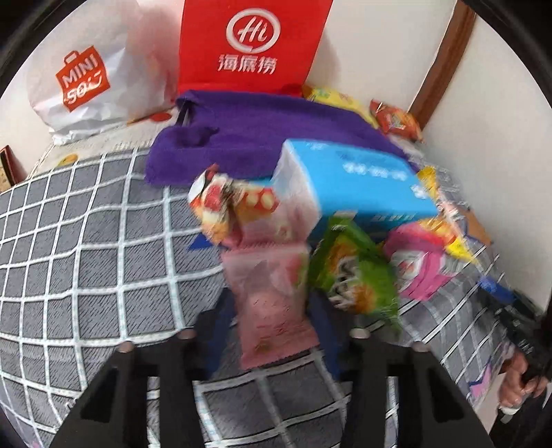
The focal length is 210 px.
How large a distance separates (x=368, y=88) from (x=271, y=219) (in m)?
0.57

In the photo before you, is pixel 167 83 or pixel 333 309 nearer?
pixel 333 309

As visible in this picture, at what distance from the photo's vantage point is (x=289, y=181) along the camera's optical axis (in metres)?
0.17

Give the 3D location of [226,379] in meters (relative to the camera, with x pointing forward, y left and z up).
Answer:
(0.103, 0.027, -0.083)

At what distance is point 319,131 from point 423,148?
1.651 feet

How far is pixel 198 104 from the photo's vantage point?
26.1cm

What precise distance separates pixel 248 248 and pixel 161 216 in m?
0.10

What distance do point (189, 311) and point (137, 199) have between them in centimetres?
11.7

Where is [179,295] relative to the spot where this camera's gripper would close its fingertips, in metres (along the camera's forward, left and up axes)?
(0.001, 0.062, -0.003)

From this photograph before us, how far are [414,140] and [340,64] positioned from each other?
0.32m

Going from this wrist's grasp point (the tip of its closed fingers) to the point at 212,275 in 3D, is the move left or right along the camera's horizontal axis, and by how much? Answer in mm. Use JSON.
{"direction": "left", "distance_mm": 42}

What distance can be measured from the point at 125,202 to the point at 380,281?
0.697 feet

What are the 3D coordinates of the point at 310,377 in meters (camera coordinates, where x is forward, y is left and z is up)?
(0.113, -0.024, -0.088)

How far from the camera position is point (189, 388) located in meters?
0.05

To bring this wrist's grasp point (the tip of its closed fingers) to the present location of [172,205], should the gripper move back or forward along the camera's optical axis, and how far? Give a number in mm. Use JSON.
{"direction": "forward", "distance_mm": 42}

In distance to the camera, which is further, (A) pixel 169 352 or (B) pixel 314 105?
(B) pixel 314 105

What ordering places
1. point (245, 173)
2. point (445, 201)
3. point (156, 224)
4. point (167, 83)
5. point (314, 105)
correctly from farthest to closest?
point (314, 105) > point (167, 83) > point (445, 201) > point (245, 173) > point (156, 224)

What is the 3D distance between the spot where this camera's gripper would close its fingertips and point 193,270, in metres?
0.06

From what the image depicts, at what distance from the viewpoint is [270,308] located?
4.39 inches

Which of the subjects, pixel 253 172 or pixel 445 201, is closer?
pixel 253 172

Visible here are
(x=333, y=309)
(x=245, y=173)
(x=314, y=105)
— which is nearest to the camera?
(x=333, y=309)

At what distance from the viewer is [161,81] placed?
244mm

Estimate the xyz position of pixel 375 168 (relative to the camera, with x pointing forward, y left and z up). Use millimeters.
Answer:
(170, -94, 65)

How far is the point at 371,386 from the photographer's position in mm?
48

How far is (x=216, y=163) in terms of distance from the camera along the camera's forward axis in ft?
0.57

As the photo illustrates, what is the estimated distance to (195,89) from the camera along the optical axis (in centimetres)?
27.2

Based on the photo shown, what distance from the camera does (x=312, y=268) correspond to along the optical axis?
4.63 inches
